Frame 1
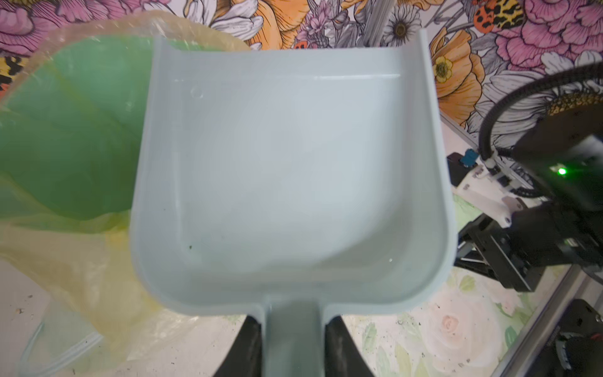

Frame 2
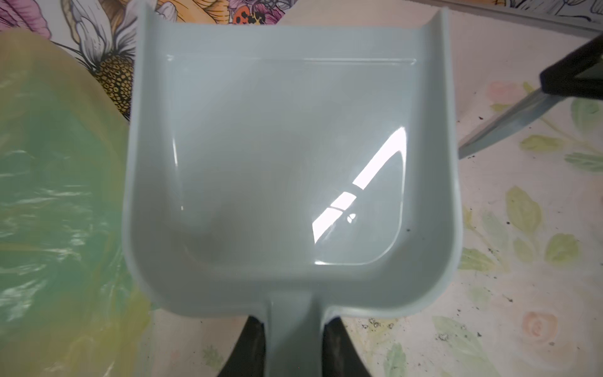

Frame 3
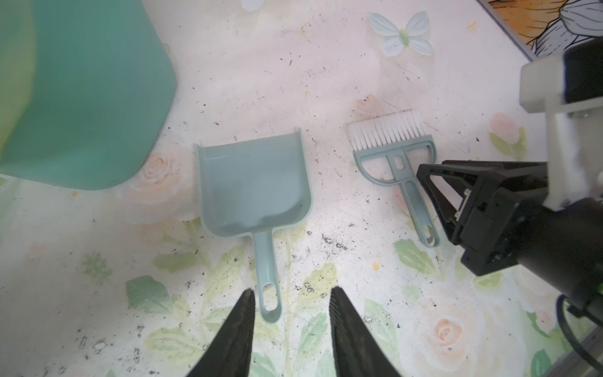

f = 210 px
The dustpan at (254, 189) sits 17.0 centimetres from the gripper's fingertips.
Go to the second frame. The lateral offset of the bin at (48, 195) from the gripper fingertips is 13.7 centimetres to the left.
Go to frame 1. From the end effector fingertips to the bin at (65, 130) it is 30.7 centimetres.
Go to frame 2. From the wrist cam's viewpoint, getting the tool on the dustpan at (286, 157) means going up.
